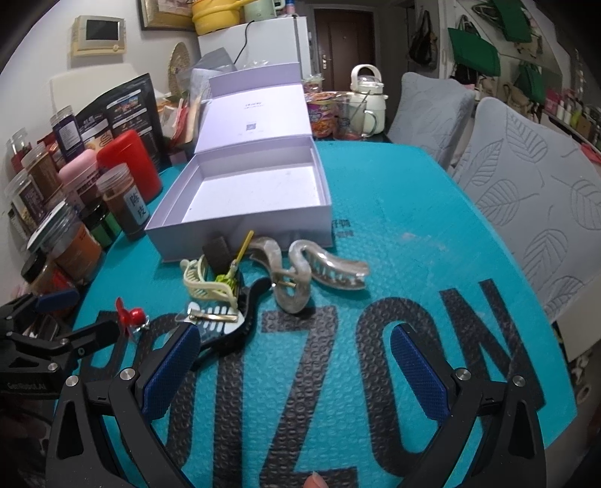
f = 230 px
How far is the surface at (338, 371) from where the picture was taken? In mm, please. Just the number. 171
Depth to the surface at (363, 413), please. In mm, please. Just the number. 143
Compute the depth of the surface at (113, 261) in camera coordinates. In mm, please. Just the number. 288
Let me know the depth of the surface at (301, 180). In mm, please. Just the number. 364
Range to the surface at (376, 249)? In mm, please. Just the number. 254
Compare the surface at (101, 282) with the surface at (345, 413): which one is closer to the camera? surface at (345, 413)
